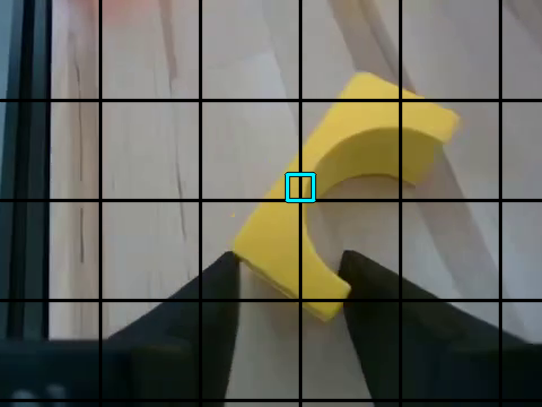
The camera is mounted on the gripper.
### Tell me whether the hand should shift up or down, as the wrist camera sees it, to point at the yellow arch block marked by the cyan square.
up

